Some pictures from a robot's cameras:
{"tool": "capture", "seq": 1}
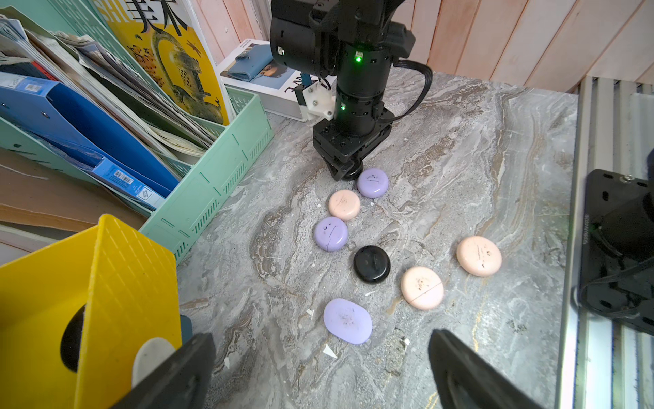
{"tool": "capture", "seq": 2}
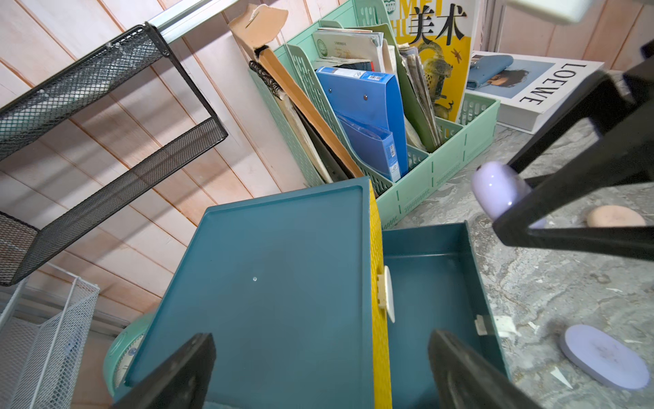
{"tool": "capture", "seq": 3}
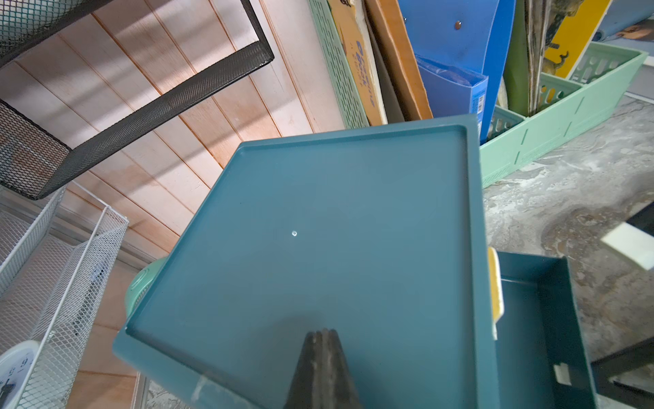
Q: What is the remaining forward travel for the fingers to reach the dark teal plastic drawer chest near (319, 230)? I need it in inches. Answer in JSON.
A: {"answer_in": 2}
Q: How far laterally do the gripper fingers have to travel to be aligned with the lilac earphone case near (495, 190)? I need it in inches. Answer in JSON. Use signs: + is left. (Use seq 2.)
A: {"left_in": -4}
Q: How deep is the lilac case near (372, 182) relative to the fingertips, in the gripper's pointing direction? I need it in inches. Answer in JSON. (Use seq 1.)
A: {"answer_in": 11}
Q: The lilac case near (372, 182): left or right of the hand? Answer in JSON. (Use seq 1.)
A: {"answer": "right"}
